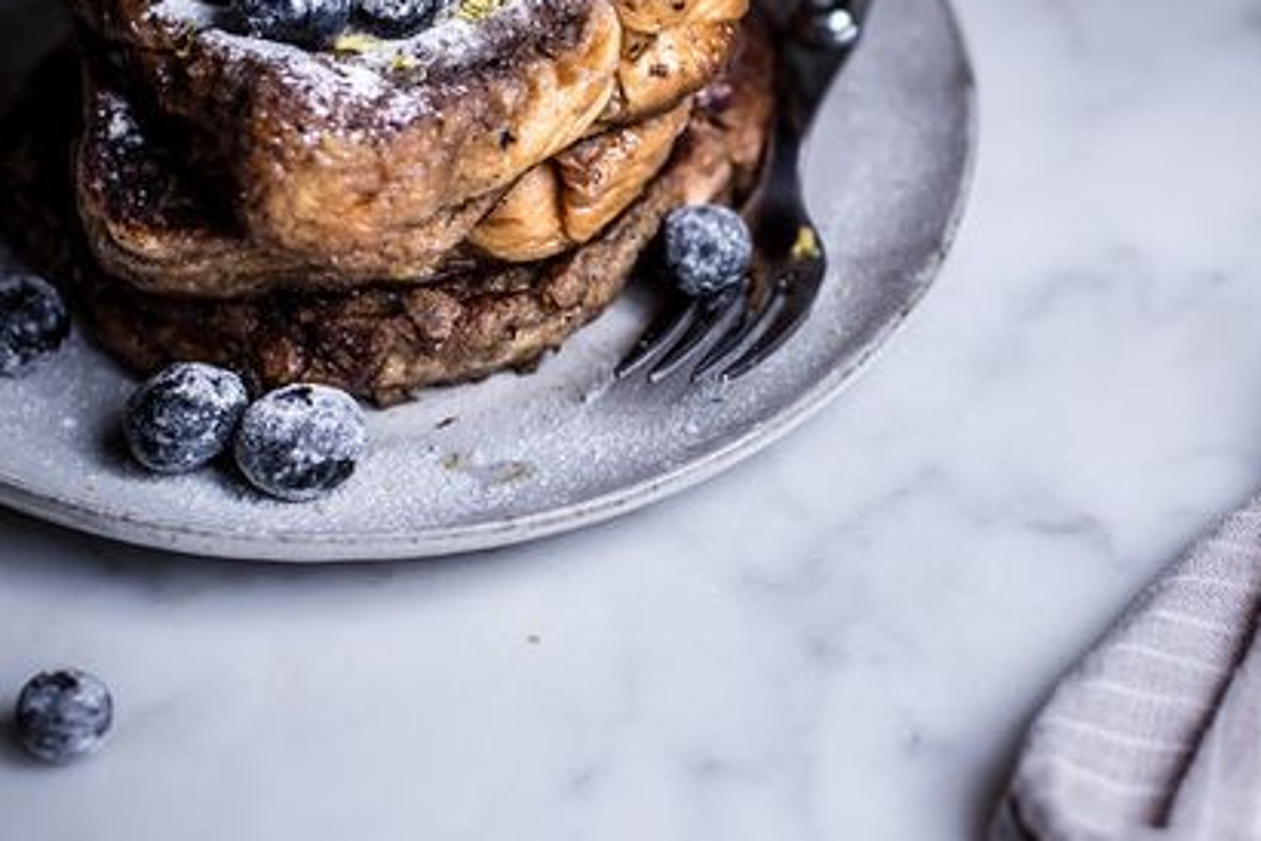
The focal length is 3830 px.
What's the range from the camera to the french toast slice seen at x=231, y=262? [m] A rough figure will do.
0.67 metres
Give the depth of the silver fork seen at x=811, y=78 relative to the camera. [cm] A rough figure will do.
74 centimetres
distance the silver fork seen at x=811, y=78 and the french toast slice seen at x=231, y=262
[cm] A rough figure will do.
12 centimetres
